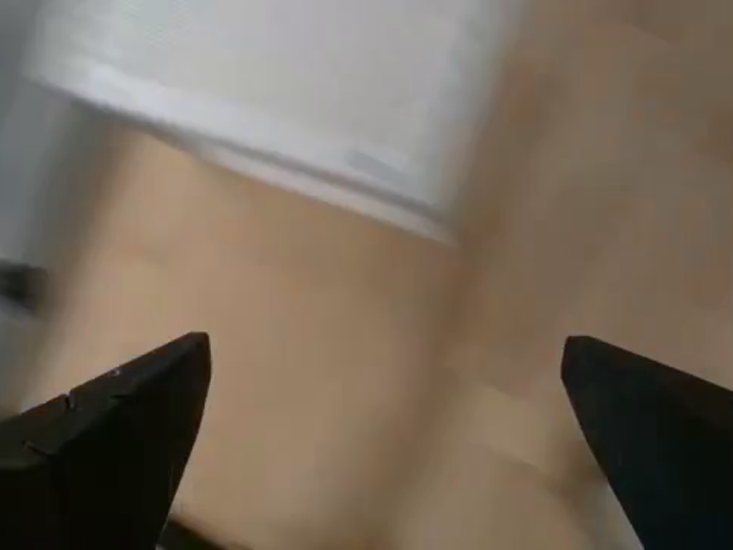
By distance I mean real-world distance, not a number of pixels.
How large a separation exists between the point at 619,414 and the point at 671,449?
0.039ft

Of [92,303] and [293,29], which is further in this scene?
[92,303]

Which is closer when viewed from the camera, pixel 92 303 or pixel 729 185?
pixel 729 185

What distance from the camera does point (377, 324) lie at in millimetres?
393

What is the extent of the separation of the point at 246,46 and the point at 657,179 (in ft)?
0.952

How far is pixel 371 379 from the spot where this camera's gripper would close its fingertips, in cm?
28.8

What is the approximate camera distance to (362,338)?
0.394 m

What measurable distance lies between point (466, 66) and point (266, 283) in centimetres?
24.7

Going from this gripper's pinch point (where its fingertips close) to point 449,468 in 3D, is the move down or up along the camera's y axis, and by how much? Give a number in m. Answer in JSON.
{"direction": "down", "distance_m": 0.126}

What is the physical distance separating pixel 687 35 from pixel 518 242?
0.184m

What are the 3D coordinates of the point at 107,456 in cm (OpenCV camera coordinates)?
(-3.6, 2.6, 6.7)

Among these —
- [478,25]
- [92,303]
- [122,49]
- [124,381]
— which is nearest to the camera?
[124,381]

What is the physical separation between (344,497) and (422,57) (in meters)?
0.322

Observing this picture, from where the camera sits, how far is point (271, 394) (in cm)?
40.8

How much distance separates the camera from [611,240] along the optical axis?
0.360 metres

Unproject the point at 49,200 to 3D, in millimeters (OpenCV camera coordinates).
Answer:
(-315, -74, 473)

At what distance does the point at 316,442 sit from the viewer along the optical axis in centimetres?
39.8

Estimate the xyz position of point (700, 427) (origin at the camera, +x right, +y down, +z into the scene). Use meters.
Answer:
(0.048, 0.022, 0.072)

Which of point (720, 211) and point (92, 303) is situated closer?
point (720, 211)

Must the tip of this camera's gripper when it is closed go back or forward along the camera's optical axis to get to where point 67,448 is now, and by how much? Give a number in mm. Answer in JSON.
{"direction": "back", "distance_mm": 50}

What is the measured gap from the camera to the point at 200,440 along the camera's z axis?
419 millimetres

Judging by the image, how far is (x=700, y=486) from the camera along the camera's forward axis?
0.073 metres

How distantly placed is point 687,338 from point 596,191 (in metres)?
0.118

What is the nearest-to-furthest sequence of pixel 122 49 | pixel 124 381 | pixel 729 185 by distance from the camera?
pixel 124 381 → pixel 122 49 → pixel 729 185

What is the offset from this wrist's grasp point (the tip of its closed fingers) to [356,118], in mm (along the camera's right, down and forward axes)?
(-10, -97, 133)

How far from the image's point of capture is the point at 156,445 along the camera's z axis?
8.1cm

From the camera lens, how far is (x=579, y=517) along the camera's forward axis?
354 millimetres
